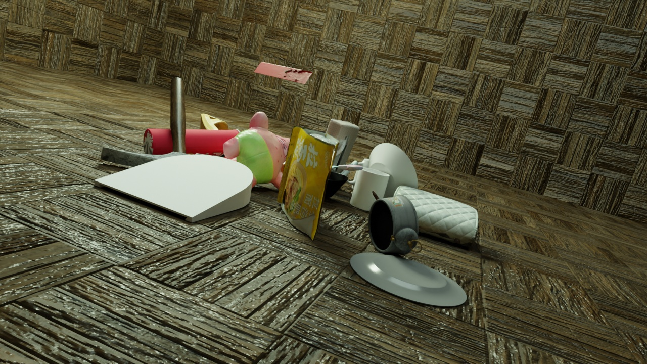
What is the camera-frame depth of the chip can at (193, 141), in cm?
109.6
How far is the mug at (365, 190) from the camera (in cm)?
113.0
